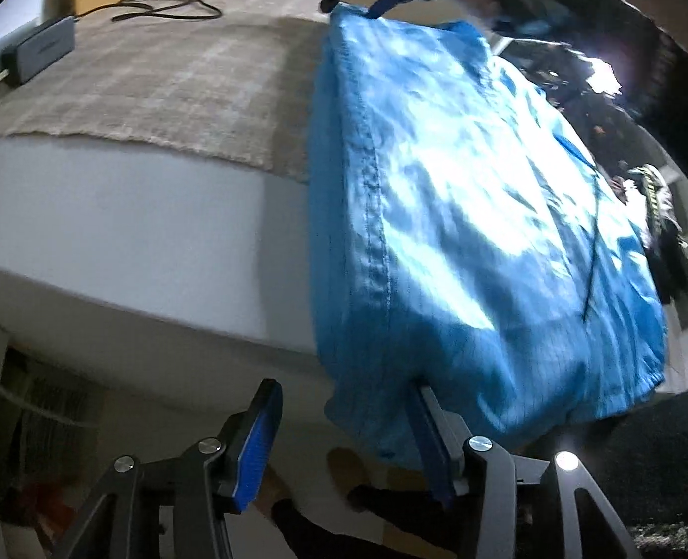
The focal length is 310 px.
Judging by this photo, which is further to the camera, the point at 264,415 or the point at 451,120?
the point at 451,120

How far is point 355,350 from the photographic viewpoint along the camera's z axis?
9.8 cm

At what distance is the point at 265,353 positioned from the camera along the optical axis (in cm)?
12.1

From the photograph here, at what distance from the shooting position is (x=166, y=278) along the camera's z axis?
0.106 m

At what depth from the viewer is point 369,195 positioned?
0.112m

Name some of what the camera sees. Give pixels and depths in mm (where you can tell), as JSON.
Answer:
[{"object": "checked bed cover", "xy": [176, 78]}, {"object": "shiny blue garment", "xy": [473, 217], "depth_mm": 134}]

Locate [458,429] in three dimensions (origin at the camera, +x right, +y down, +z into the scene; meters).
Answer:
(0.033, 0.043, 0.077)

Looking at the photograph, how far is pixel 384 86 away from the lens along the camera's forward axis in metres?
0.164

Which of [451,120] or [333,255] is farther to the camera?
[451,120]

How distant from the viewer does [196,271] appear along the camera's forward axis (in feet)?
0.367

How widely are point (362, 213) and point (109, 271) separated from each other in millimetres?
104

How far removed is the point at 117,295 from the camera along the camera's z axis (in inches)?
3.77

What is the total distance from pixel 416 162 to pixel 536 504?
0.142 m

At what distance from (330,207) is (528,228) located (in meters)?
0.125

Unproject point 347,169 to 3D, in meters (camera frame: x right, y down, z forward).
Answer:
(0.001, -0.044, 0.117)

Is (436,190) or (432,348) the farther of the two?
(436,190)

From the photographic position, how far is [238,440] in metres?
0.073

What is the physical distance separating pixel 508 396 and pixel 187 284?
0.137 m
